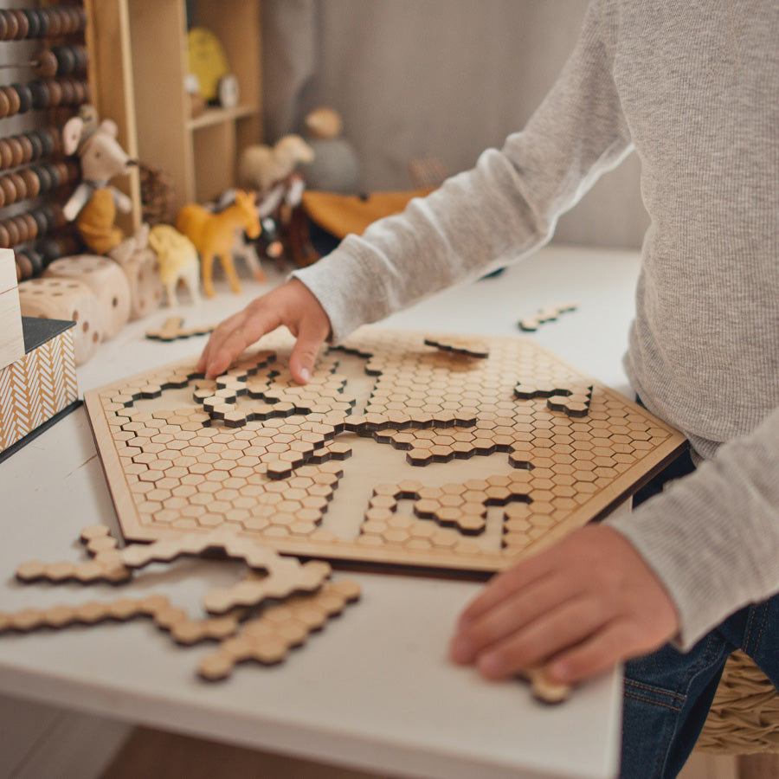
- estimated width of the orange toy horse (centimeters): 9.2
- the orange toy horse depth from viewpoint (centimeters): 109.1
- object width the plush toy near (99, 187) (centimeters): 6.4
